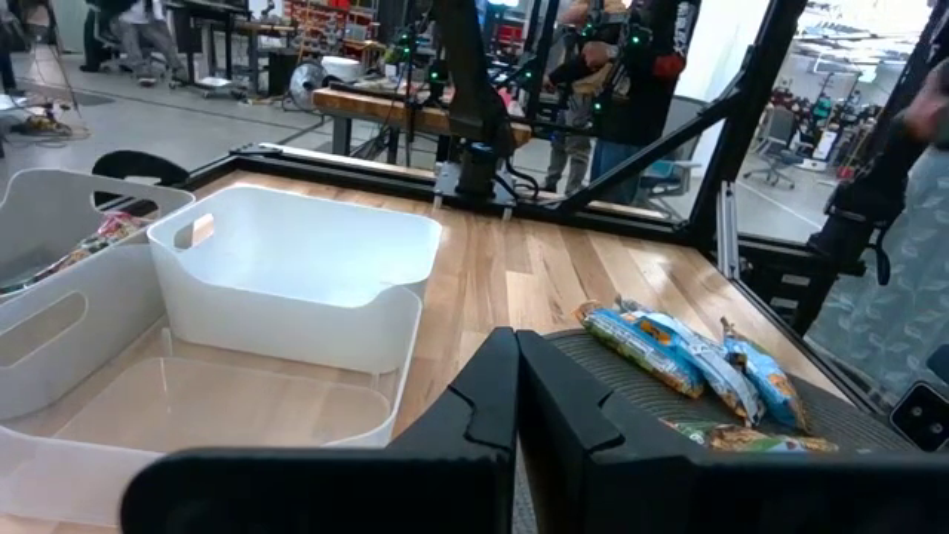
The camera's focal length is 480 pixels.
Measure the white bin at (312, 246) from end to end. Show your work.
Real size: about 17.4 cm
Edges: (154, 252), (409, 296)
Size in the image = sqrt((409 - 154)^2 + (296 - 252)^2) = 259 px
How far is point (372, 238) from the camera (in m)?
0.446
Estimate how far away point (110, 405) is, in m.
0.289
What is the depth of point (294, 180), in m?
0.690
